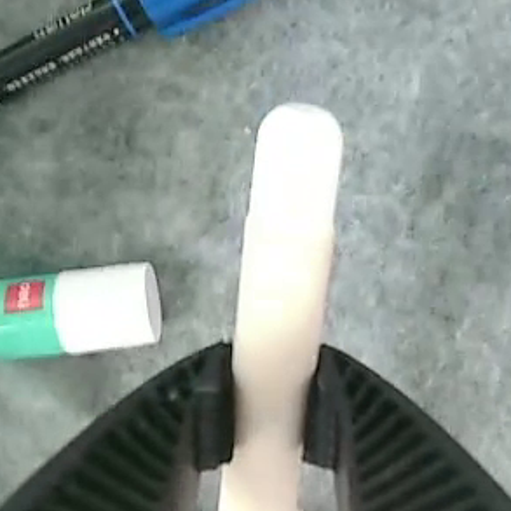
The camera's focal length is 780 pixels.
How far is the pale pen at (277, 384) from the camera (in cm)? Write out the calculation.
True size ≈ 1.2 cm
Opposite edges: (235, 380), (308, 388)
Apparent size = √((308 - 235)² + (388 - 380)²) = 73 px
Depth = focal length × true size / apparent size = 780 × 1.2 / 73 = 12.8 cm
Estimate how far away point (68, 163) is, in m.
0.20
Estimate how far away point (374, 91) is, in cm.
19.6
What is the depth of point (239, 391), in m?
0.13
